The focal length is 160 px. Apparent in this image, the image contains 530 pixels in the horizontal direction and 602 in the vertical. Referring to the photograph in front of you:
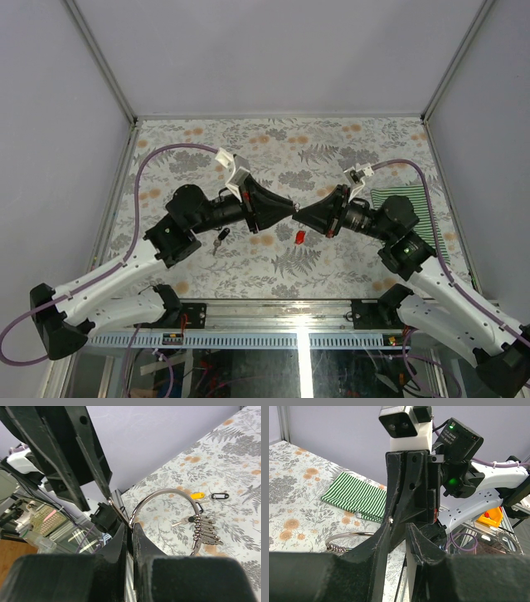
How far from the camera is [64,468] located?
0.431 feet

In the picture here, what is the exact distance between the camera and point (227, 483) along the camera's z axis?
19.34 inches

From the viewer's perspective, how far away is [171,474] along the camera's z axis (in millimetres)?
676

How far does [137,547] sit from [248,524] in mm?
408

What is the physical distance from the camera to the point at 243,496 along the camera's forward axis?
0.435 meters

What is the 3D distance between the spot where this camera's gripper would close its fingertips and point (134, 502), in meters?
0.543

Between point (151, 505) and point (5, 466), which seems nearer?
point (5, 466)

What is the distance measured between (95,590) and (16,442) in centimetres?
77.5

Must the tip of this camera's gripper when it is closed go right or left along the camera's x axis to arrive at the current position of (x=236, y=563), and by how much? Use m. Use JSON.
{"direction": "right", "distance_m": 0.023}

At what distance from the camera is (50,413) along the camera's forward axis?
0.507 ft

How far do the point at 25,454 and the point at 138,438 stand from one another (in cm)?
50.0

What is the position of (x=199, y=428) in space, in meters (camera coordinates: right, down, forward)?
(0.326, -0.371, 0.762)

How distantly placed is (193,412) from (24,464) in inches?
27.79

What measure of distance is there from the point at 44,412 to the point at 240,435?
683mm

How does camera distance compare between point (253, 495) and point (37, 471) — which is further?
point (37, 471)

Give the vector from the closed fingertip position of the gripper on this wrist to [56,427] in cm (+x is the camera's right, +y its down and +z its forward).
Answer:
(-7.6, -9.8, 1.1)

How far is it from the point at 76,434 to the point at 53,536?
90.5cm

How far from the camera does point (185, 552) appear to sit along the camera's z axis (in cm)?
42.7

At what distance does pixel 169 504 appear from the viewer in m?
0.573

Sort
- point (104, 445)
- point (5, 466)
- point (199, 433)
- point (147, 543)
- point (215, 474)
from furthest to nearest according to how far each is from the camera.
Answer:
1. point (199, 433)
2. point (104, 445)
3. point (215, 474)
4. point (5, 466)
5. point (147, 543)

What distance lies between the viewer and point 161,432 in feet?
2.400

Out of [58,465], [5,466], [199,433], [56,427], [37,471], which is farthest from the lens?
[199,433]

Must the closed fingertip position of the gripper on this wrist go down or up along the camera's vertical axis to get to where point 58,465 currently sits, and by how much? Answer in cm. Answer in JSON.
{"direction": "up", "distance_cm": 5.2}

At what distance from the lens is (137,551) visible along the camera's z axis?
8.4 centimetres

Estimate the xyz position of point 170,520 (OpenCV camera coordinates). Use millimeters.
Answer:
(127, 47, 525)

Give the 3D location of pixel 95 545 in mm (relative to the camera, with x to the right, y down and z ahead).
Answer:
(-154, 167, 668)
